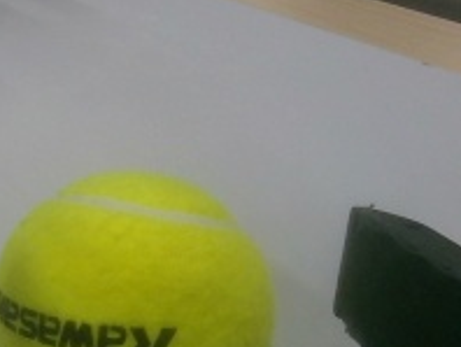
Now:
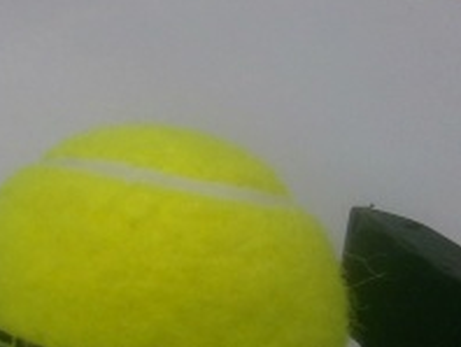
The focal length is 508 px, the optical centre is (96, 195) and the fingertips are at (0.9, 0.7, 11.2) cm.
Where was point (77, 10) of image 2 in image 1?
[87, 72]
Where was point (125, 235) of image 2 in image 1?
[111, 245]
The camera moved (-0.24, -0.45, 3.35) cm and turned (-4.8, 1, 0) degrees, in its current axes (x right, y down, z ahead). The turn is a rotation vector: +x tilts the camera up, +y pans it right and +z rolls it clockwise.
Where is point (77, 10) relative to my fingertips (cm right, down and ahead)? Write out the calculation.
Same point in image 1: (87, 72)
Lens distortion: small
Corrected for the turn = (87, 72) rotated by (4.8, -1, 0) degrees = (78, 26)
Shift in y = 26 - 10 = 16 px
Pixels from centre = 26 - 195 = -169 px
Depth = (focal length * move down - pixels from centre * move ahead) / shift = (508 * (-0.45) - (-169) * 3.35) / 16 = (-228.6 - (-566.15)) / 16 = 337.55 / 16 = 21.1 cm
Right of the camera = (x - centre x) * depth / focal length = (77 - 96) * 21.1 / 508 = -0.8 cm
Down from the camera = (y - centre y) * depth / focal length = (10 - 195) * 21.1 / 508 = -7.7 cm
From the fingertips = (right, down, depth) - fingertips = (-0.8, -7.7, 21.1) - (0.9, 0.7, 11.2) = (-1.7, -8.4, 9.9) cm
Would the fingertips close on that exact spot? no
